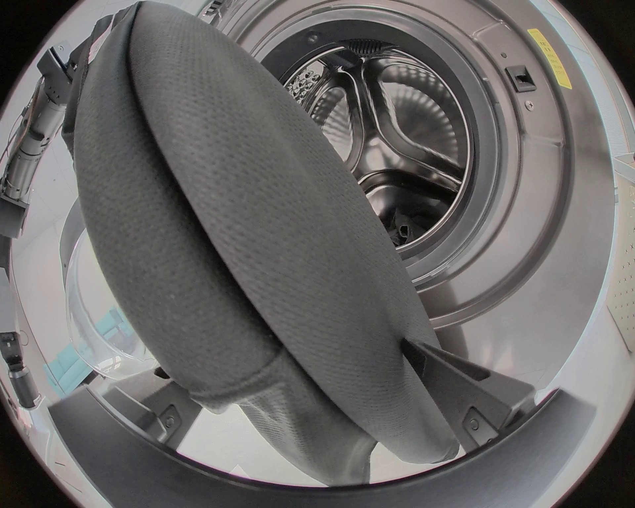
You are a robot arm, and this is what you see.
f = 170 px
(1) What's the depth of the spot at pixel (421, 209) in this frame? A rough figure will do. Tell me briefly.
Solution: Depth: 39 cm.
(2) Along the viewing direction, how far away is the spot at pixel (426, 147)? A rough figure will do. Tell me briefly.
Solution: Close to 31 cm.
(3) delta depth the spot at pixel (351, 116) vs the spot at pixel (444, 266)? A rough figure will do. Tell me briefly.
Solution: Something like 20 cm.
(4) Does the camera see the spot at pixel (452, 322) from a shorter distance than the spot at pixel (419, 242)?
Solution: Yes
